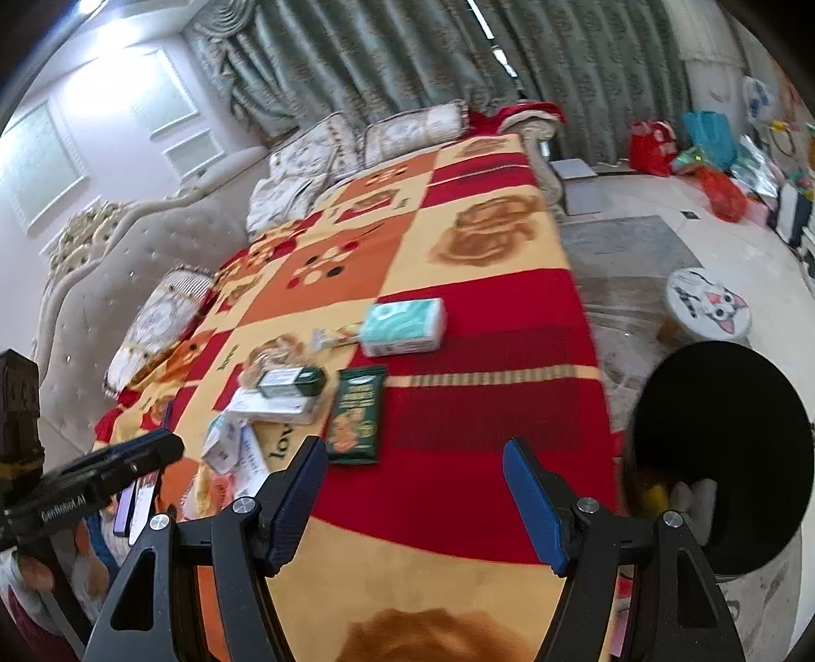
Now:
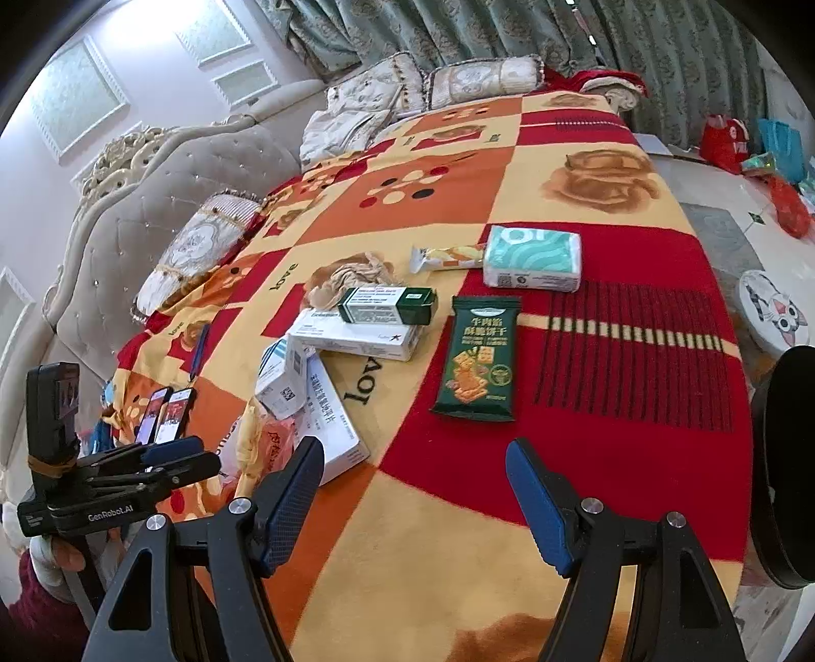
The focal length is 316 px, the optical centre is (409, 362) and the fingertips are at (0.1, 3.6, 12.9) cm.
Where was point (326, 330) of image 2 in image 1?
[251, 405]
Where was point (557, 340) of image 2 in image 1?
[416, 395]
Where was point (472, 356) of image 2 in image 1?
[347, 416]
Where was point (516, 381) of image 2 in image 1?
[380, 431]
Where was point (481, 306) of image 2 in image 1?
[358, 376]
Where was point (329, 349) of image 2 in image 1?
[257, 419]
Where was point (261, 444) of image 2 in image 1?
[212, 494]
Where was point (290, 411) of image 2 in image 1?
[227, 468]
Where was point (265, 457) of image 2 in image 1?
[215, 502]
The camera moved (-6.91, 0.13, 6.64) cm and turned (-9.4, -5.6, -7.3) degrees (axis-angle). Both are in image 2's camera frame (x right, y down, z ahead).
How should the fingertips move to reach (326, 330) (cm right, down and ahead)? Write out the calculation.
In image 1: (251, 405)
Lens distortion: too large to triangulate
Depth ~ 25.2 cm
Right of the camera ~ -6.9 cm
Down from the camera ~ -2.7 cm
Offset = (right, down, depth) - fingertips = (-6.9, -2.7, 25.2) - (0.1, 3.6, 12.9) = (-7.0, -6.3, 12.3) cm
Between the fingers? no
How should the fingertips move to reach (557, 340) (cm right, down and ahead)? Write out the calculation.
In image 1: (416, 395)
Lens distortion: too large to triangulate
Depth ~ 19.6 cm
Right of the camera ~ 9.9 cm
Down from the camera ~ -1.5 cm
Offset = (right, down, depth) - fingertips = (9.9, -1.5, 19.6) - (0.1, 3.6, 12.9) = (9.8, -5.1, 6.7) cm
Between the fingers? no
